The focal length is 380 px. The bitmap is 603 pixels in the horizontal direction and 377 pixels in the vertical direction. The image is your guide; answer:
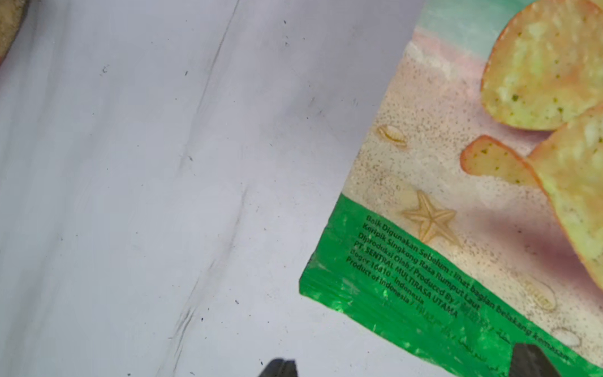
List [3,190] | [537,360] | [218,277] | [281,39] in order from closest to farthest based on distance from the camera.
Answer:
[537,360] < [281,39] < [218,277] < [3,190]

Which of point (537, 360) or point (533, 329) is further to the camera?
point (533, 329)

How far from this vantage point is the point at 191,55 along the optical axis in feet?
0.80

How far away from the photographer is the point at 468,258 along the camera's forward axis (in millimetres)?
135

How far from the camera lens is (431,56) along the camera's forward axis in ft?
0.38

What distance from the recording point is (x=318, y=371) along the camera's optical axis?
281mm

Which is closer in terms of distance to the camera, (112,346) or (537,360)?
(537,360)

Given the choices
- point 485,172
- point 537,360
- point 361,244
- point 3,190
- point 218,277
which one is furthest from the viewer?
point 3,190

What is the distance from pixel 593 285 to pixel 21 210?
14.22 inches

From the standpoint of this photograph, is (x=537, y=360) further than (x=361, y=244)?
No

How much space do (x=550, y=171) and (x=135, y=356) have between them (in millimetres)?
320

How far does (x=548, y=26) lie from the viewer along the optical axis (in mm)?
103

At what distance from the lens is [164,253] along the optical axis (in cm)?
29.4

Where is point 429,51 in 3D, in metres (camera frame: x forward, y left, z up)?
(0.117, -0.042, 0.042)

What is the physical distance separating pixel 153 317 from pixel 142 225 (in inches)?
2.64

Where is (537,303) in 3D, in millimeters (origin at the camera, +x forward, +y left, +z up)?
(130, -87, -40)

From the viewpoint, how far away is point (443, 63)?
0.382 ft

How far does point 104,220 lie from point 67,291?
0.07m

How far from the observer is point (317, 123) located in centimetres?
23.0

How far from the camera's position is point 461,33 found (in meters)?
0.11

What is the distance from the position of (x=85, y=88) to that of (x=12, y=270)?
0.15 m

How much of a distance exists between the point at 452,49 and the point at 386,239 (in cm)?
6.9

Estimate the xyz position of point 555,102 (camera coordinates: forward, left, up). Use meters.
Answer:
(0.108, -0.082, 0.026)
